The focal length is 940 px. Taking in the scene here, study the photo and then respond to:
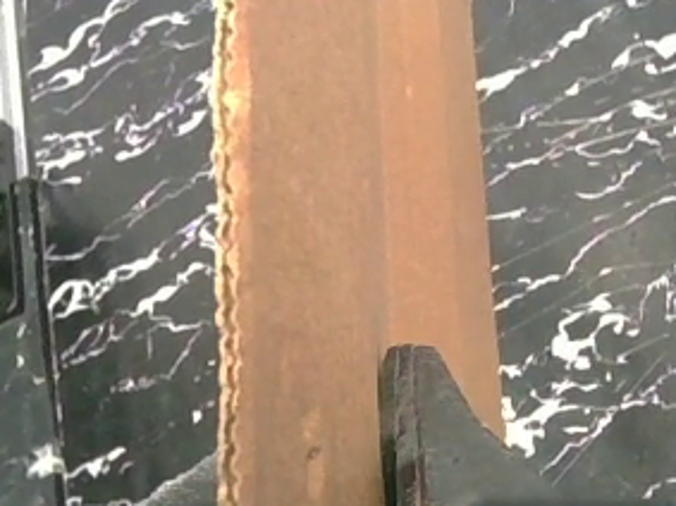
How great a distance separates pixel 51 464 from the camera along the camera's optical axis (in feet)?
1.997

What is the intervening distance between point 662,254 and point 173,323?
0.309 m

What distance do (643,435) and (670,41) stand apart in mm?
243

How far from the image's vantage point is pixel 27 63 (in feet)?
2.729

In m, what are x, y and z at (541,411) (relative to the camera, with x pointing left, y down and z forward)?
(-0.105, 0.082, 0.476)

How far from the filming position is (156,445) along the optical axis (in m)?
0.576

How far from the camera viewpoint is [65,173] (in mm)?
738

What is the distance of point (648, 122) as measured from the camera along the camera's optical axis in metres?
0.528

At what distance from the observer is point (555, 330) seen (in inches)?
19.44

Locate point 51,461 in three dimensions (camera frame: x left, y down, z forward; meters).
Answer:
(0.179, 0.132, 0.610)

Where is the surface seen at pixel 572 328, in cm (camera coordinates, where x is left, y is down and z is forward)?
(-12.5, 4.0, 49.0)

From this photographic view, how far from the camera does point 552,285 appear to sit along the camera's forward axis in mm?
507

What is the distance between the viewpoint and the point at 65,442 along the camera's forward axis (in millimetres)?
610

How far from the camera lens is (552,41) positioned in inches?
23.11
